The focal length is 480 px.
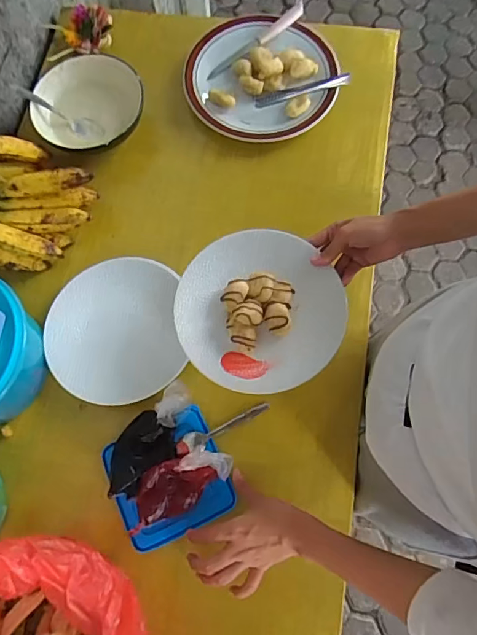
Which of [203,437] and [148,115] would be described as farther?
[148,115]

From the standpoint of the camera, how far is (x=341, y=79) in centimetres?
74.8

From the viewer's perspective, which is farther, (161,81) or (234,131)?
(161,81)

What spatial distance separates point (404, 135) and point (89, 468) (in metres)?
1.569

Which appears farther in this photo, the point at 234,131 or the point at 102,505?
the point at 234,131

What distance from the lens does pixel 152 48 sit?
857 millimetres

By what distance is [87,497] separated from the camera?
608mm

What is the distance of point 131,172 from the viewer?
0.769 metres

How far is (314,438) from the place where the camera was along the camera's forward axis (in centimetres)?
61.3

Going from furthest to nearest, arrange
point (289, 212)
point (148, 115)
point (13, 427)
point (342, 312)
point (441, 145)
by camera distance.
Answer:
point (441, 145) > point (148, 115) > point (289, 212) > point (13, 427) > point (342, 312)

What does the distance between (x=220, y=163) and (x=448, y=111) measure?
135.3 cm

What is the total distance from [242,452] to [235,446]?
0.039 feet

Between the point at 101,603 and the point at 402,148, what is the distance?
1.646 meters

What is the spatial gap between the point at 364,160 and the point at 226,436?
466mm

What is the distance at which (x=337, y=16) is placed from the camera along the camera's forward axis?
1.924 metres

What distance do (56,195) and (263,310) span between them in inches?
14.34

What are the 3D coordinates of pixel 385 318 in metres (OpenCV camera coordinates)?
(0.442, 0.003, 1.440)

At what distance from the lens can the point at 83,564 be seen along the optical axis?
0.481 metres

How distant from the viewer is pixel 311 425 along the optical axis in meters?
0.622

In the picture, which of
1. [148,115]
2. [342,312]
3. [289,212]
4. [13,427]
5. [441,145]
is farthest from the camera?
[441,145]

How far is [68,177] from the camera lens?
0.669 m

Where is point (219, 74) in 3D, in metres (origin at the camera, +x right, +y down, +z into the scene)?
(-0.032, -0.400, 0.786)

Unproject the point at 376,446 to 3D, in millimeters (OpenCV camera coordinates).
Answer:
(133, 125, 461)
